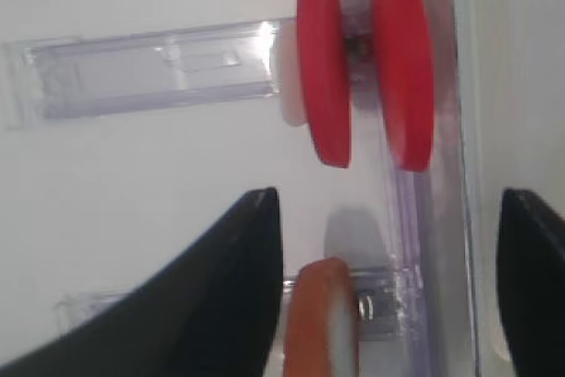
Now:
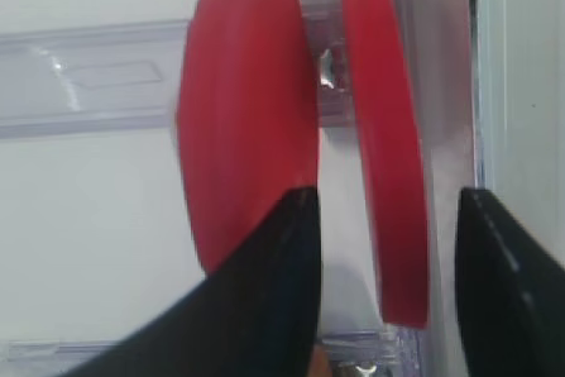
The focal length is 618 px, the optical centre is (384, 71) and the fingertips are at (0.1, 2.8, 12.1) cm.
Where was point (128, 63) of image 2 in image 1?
[218, 53]
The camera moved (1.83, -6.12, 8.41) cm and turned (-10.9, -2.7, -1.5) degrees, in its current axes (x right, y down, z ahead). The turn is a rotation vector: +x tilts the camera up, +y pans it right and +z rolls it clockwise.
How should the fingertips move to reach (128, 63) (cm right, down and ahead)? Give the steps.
In image 1: (218, 53)
Lens distortion: small
Without the rotation = (218, 53) rotated by (10.9, 2.7, 1.5) degrees = (247, -70)
Parallax in y = -70 - 63 = -133 px
Pixels from centre = -70 - 71 = -141 px
Depth = (focal length × move down - pixels from centre × move ahead) / parallax = (618 × (-6.12) - (-141) × 8.41) / (-133) = (-3782.16 - (-1185.81)) / (-133) = -2596.35 / (-133) = 19.5 cm
Right of the camera = (x - centre x) × depth / focal length = (128 - 384) × 19.5 / 618 = -8.1 cm
Down from the camera = (y - centre y) × depth / focal length = (63 - 71) × 19.5 / 618 = -0.3 cm
From the fingertips = (right, down, depth) - fingertips = (-8.1, -0.3, 19.5) - (0.1, 2.8, 12.1) = (-8.2, -3.1, 7.4) cm
Would the fingertips close on that exact spot? no
